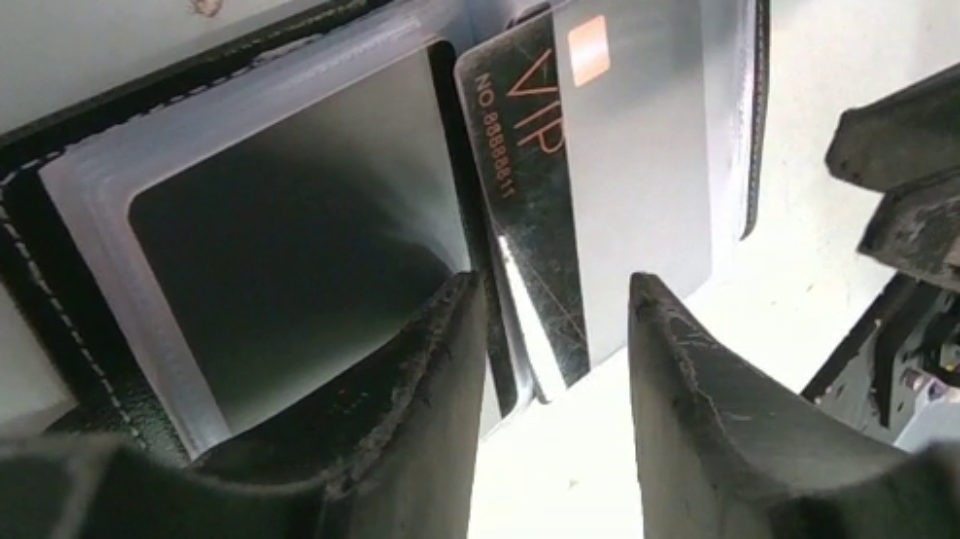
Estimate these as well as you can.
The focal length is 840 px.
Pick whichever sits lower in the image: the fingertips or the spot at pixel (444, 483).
The spot at pixel (444, 483).
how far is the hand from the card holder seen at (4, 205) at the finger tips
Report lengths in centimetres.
8.4 centimetres.
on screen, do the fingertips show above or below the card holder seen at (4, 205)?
Below.
